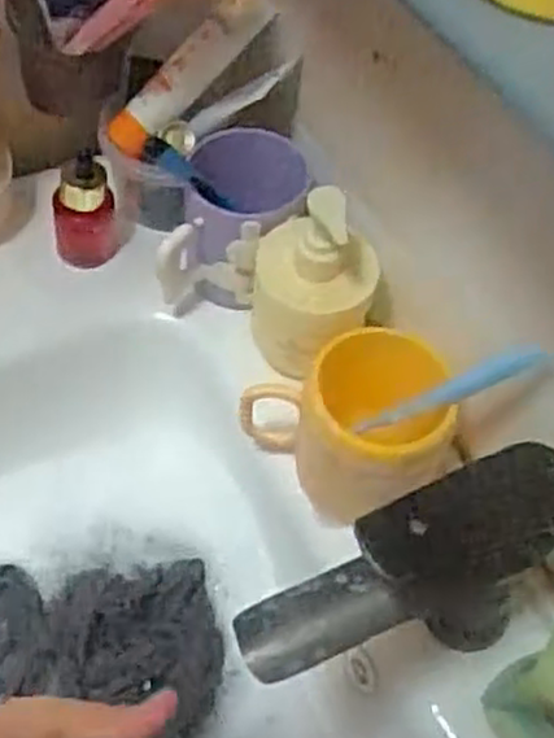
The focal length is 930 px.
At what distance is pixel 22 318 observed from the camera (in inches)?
27.68

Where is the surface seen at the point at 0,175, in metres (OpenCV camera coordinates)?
(-0.226, -0.158, 0.734)

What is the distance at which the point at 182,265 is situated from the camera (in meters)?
0.639

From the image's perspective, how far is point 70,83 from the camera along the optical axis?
27.73 inches

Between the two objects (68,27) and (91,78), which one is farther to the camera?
(91,78)

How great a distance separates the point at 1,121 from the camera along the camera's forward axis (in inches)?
27.69

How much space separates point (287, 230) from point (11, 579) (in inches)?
12.29

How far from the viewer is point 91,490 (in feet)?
2.270

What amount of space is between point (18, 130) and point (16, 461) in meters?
0.261

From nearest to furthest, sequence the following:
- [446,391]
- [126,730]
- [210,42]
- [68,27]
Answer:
[126,730]
[446,391]
[68,27]
[210,42]

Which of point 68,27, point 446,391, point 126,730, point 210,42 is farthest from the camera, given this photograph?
point 210,42

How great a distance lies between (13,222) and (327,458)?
1.072 ft

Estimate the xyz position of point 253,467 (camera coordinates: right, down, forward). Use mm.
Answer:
(-19, 72, 696)

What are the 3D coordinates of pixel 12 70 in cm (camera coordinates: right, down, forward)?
(-20.0, -22.6, 67.7)

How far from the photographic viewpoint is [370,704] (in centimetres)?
58.5

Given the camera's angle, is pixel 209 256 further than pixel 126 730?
Yes

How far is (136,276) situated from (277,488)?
0.194 m

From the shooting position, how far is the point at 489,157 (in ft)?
1.967

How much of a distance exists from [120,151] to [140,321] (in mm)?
131

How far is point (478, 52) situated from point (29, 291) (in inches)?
18.14

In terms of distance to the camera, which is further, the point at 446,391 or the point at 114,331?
the point at 114,331

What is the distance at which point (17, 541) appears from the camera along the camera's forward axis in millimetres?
668

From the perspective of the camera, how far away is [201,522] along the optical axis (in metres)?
0.688
